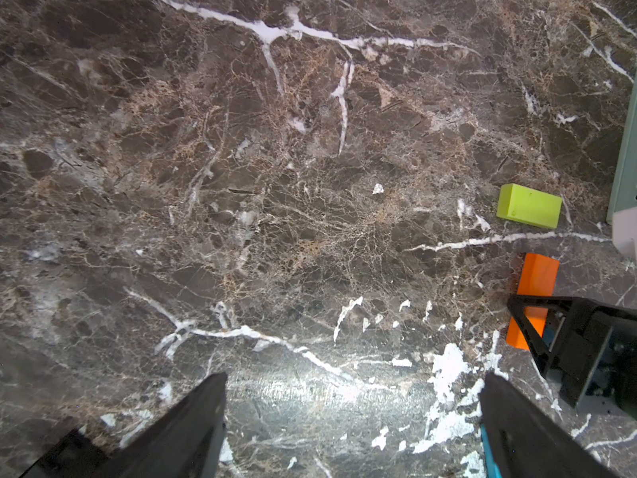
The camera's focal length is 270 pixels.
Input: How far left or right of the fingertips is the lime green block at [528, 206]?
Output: right: 6.6 in
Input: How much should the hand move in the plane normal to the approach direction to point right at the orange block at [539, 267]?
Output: right: 7.2 in; down: 2.1 in
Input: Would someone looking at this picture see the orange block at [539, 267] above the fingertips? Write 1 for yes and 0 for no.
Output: 1
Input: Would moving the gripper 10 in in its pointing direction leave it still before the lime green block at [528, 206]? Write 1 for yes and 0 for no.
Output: 0
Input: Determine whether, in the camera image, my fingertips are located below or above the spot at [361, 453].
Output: above
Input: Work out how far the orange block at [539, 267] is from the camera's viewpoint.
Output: 10.3 in
